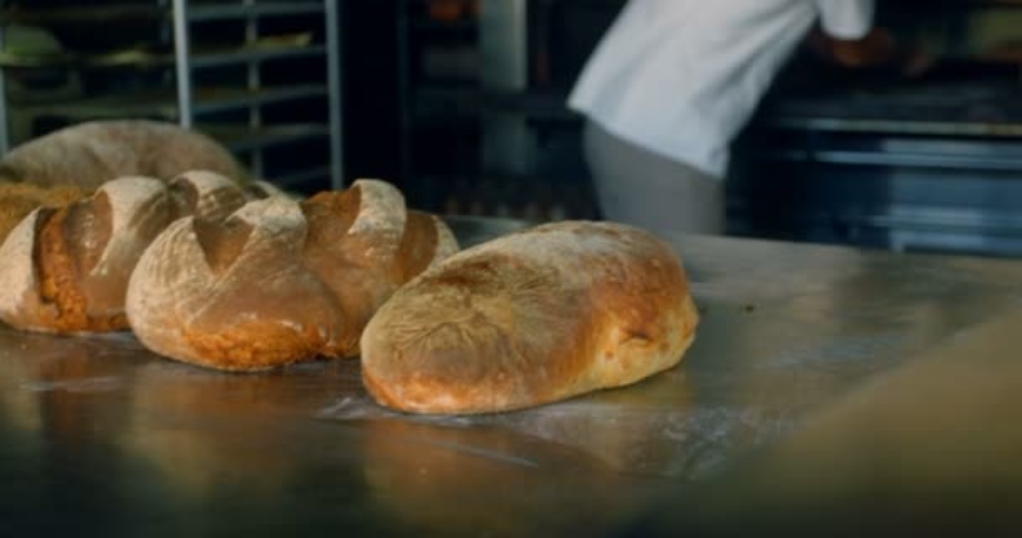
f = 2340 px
(1) Can you estimate how wide the crusty bread loaf at x=530, y=320 actually is?
Solution: Approximately 0.13 meters.
